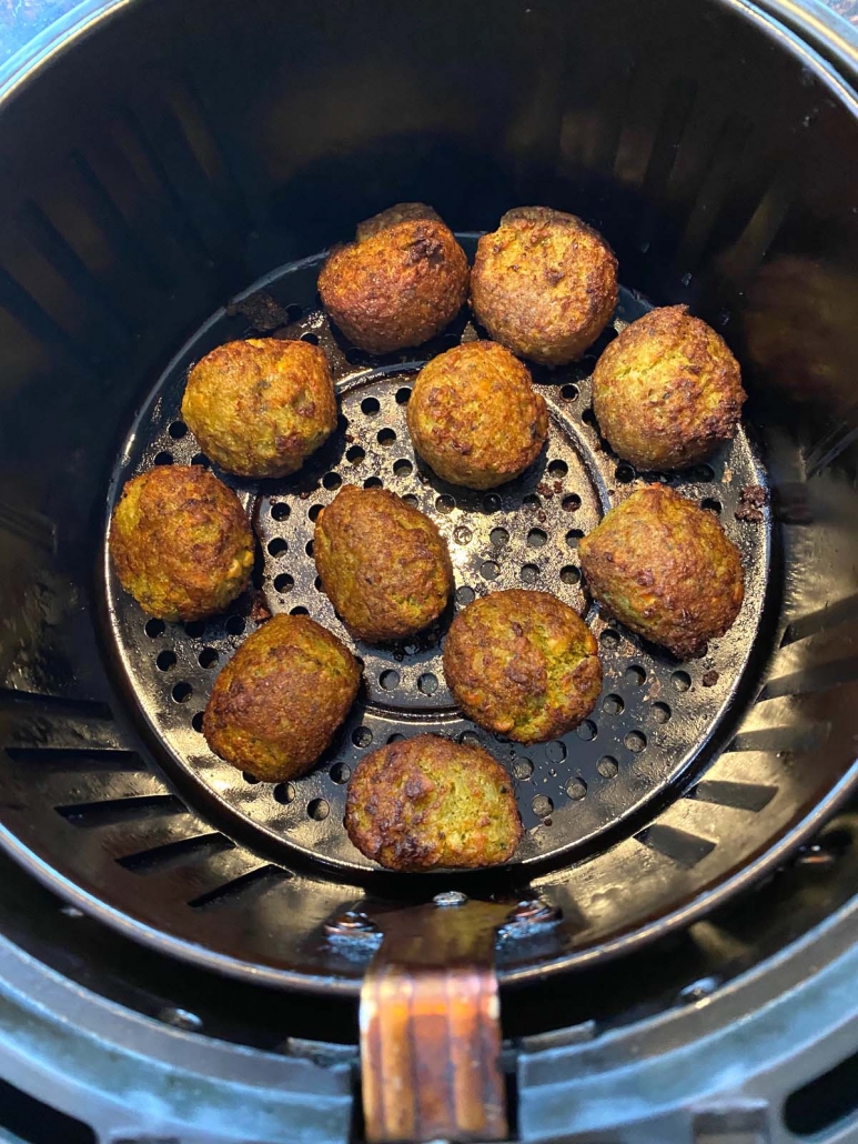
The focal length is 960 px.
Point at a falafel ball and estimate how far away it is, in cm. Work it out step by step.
Position in the image: (432, 805)
Edges: (349, 796), (518, 816)
Span in pixels = sqrt((518 - 349)**2 + (816 - 796)**2) = 170 px
Actual span ~ 4.5 cm
Distance from the camera = focal length * actual span / span in pixels = 960 * 4.5 / 170 = 25.4 cm
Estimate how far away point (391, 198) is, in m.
0.297
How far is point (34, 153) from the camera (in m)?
0.240
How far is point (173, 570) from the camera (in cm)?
26.7
